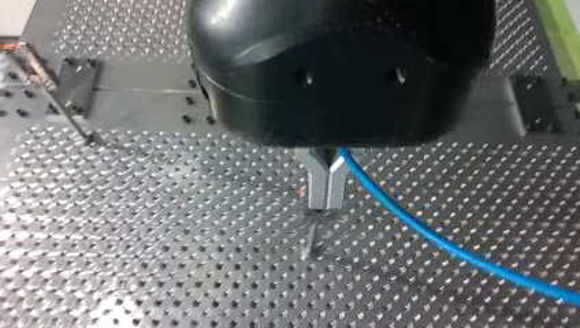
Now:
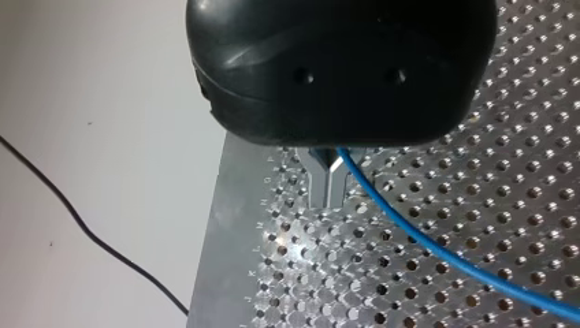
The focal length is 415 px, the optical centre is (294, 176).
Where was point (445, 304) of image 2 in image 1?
out of view
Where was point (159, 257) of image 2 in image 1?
out of view
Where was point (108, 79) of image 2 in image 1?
out of view
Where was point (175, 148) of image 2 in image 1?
out of view
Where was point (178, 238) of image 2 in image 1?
out of view
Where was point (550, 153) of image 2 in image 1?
out of view
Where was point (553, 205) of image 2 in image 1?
out of view
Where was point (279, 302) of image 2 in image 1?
out of view
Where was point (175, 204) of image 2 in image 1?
out of view
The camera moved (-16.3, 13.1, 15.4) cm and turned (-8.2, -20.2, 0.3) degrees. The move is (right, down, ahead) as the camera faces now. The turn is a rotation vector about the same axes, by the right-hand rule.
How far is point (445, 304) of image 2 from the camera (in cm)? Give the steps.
Match in image 1: out of view, so can't triangulate
Depth by eye ≈ 28.6 cm
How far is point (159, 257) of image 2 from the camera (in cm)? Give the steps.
Match in image 1: out of view, so can't triangulate
Depth by eye ≈ 38.6 cm
